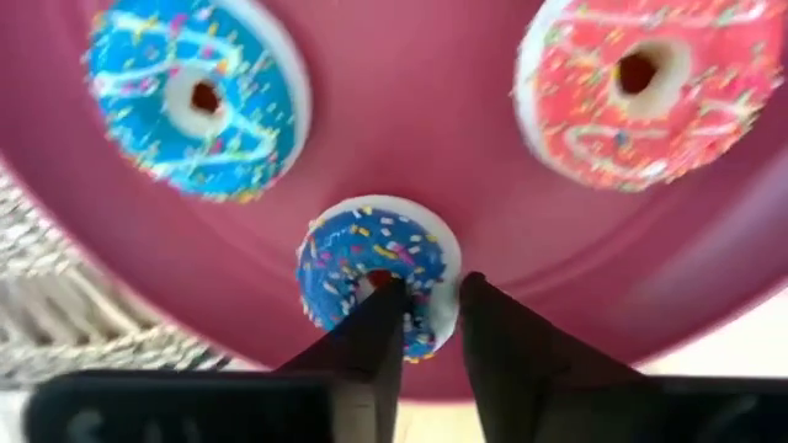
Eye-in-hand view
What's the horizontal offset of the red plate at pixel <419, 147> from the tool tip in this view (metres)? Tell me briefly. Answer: 0.005 meters to the left, roughly.
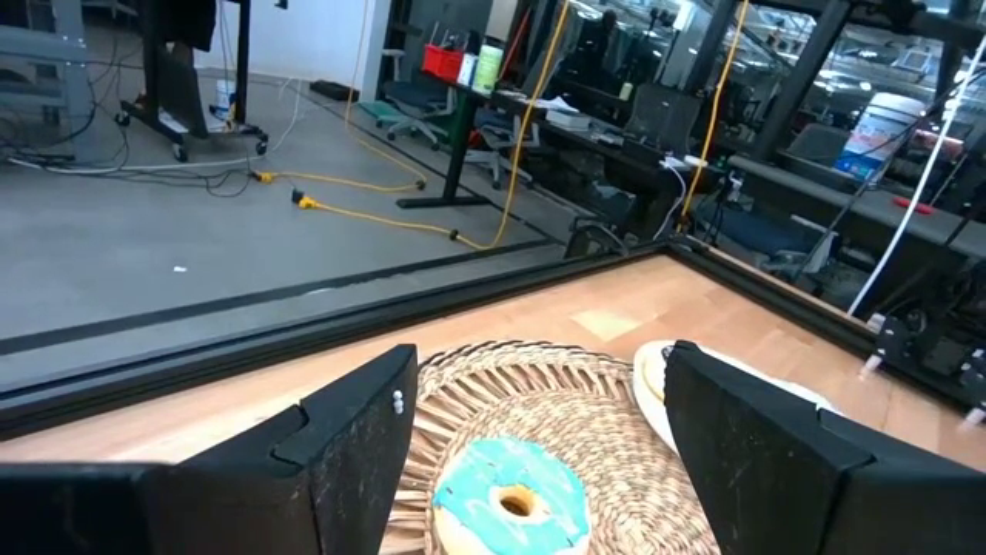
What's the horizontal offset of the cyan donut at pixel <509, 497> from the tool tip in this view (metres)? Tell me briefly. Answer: 0.004 meters to the left, roughly.
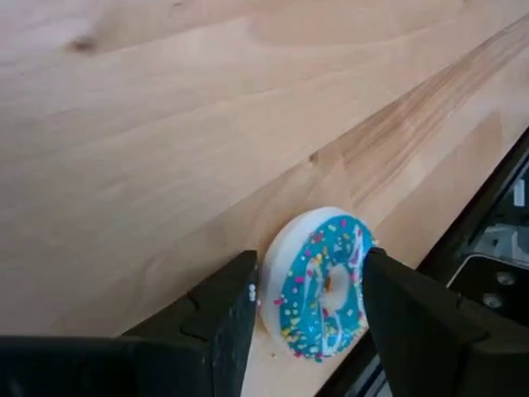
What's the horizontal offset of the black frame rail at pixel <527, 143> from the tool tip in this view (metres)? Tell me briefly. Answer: 0.214 meters to the right, roughly.
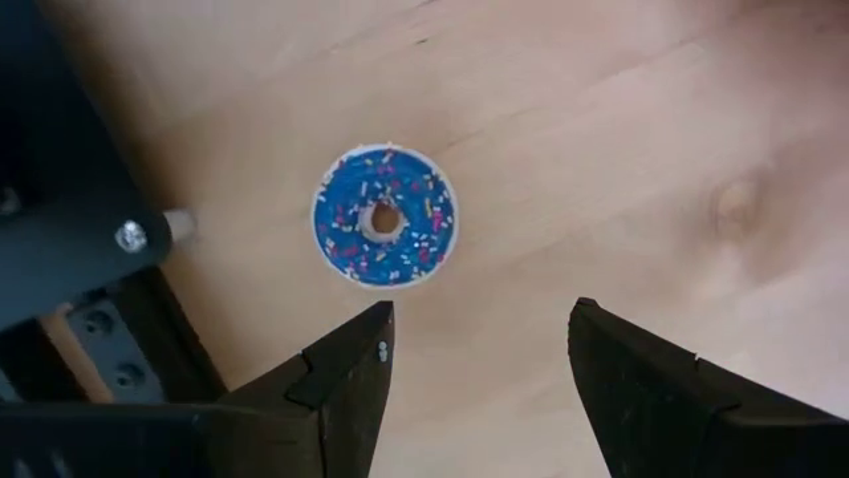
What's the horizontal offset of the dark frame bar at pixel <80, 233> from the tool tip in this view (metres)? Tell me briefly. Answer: 0.112 meters to the left, roughly.
